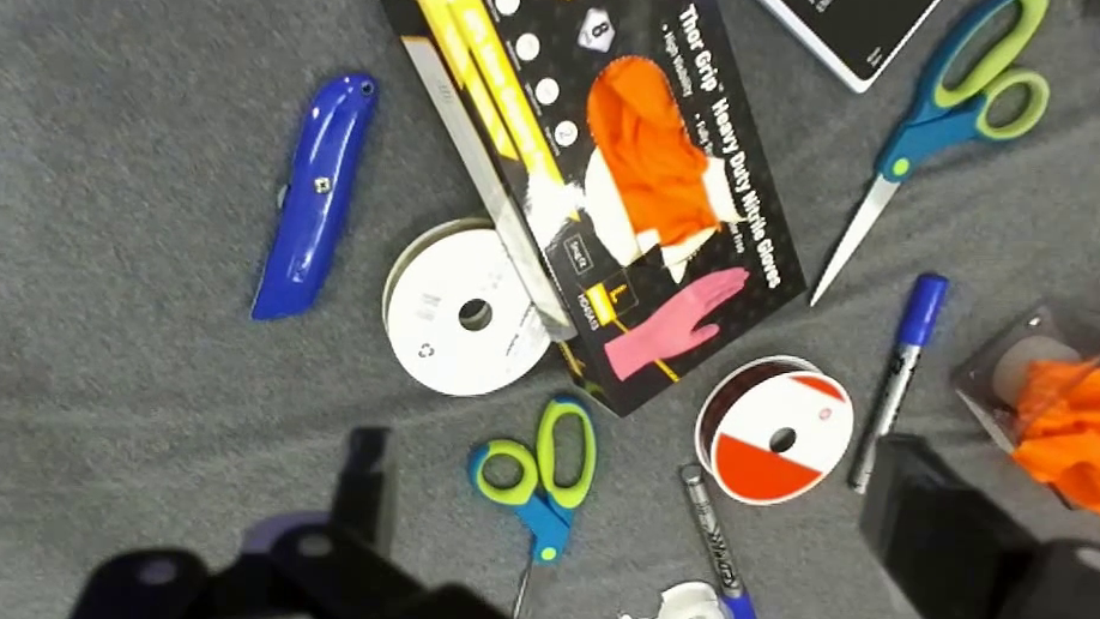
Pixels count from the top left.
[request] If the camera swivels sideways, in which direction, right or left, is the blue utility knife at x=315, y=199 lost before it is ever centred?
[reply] right
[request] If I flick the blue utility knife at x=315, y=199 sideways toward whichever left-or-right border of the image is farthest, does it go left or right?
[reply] right
